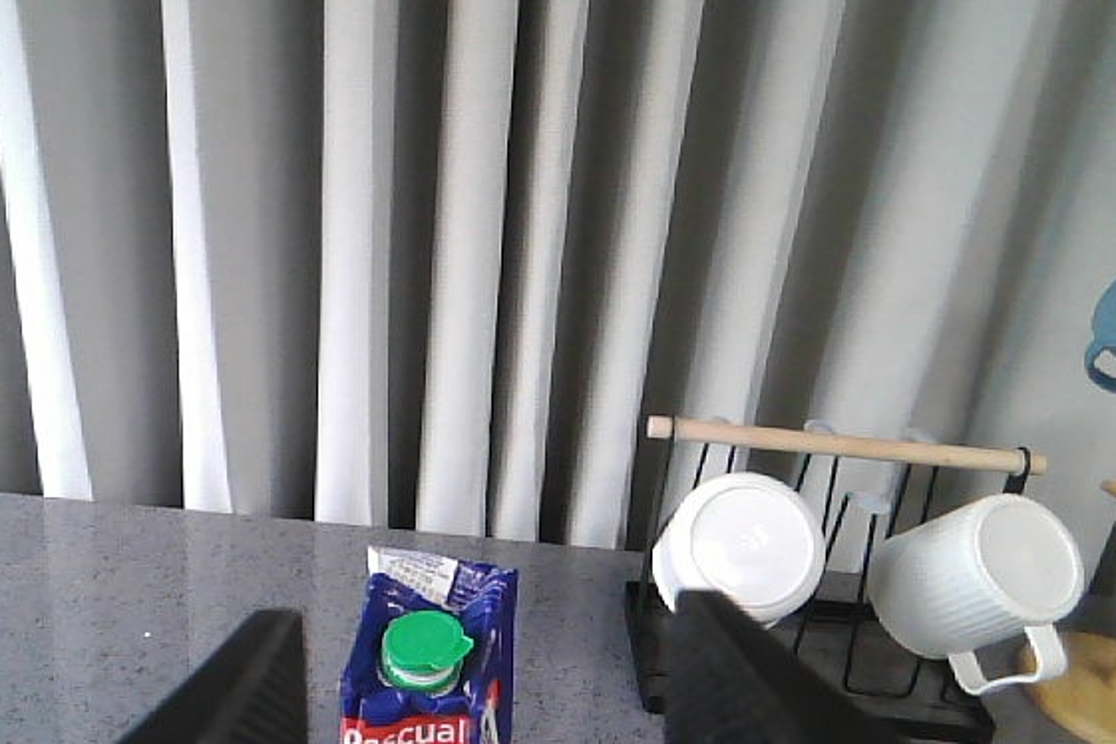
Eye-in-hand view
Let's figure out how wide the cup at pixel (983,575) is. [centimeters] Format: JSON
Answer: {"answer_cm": 11.5}
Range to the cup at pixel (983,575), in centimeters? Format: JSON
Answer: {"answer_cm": 54.6}
